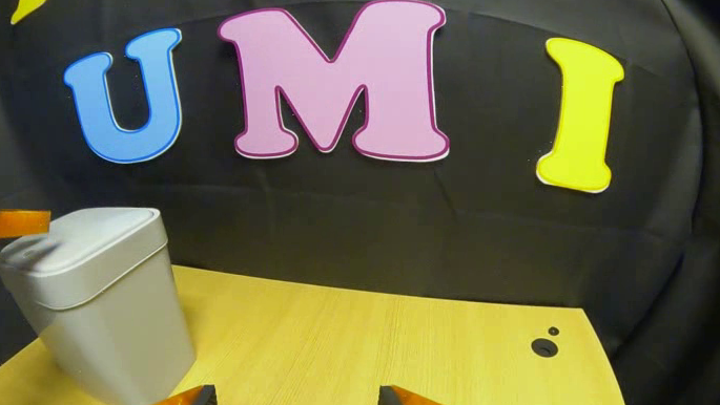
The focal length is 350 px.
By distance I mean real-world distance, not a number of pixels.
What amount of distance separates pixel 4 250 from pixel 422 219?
2.192 ft

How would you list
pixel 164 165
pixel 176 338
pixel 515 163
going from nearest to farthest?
pixel 176 338 < pixel 515 163 < pixel 164 165

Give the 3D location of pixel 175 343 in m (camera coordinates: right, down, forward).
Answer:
(-0.276, 0.239, 0.410)

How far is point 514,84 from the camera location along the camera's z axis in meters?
0.454

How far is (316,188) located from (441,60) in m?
0.330

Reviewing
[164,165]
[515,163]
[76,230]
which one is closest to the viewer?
[76,230]

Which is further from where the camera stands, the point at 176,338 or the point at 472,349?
the point at 472,349

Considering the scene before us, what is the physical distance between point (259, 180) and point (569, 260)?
2.024 feet

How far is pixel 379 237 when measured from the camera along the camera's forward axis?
620 mm

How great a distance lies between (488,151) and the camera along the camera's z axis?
0.507m

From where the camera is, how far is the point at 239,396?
0.402 meters

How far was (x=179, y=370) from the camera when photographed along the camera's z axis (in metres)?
0.414

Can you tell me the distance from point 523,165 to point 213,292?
69.2cm

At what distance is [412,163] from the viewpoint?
542mm

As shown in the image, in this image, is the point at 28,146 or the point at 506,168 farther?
the point at 28,146

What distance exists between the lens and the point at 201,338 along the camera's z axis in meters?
0.525

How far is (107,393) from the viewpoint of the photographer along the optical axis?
296mm

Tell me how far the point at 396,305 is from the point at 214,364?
371mm

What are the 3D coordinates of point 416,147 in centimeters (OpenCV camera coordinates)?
(9.2, -10.1, 52.8)

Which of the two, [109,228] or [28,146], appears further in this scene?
[28,146]

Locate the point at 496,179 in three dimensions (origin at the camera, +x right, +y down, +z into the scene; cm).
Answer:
(22.6, -4.9, 52.3)

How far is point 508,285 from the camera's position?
0.610m

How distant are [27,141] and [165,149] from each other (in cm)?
57.4
